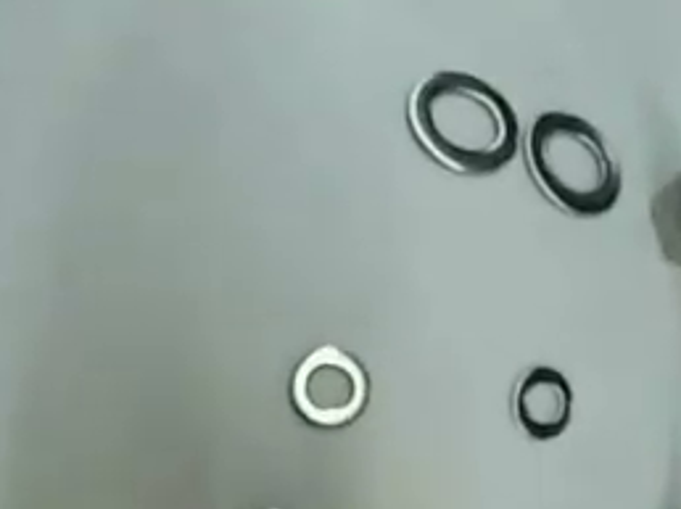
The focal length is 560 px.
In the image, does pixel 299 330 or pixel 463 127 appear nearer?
pixel 299 330

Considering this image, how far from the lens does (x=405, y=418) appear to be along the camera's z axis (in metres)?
0.132

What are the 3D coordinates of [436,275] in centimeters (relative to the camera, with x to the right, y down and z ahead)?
(2.5, 0.5, 14.6)

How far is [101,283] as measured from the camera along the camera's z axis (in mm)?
131

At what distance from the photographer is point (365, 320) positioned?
5.45 inches

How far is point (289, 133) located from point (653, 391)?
0.428 feet

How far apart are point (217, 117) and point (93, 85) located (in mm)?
40

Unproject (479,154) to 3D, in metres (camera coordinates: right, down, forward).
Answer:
(0.041, -0.029, 0.160)

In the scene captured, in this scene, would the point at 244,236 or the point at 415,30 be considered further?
the point at 415,30

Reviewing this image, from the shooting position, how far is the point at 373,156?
155mm

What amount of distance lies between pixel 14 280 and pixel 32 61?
74 mm

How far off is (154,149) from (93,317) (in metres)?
0.049

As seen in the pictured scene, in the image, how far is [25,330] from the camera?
124 mm

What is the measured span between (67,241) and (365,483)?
9.7cm

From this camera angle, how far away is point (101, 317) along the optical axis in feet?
0.421

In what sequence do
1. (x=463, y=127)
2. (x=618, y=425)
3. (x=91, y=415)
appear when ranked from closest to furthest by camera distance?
(x=91, y=415) < (x=618, y=425) < (x=463, y=127)

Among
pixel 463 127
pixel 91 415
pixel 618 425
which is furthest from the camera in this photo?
pixel 463 127

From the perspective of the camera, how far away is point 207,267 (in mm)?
137

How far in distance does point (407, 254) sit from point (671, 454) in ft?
0.336

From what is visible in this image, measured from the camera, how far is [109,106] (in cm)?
14.8

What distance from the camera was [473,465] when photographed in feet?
0.429

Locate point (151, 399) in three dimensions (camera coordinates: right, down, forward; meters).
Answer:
(-0.044, 0.034, 0.124)
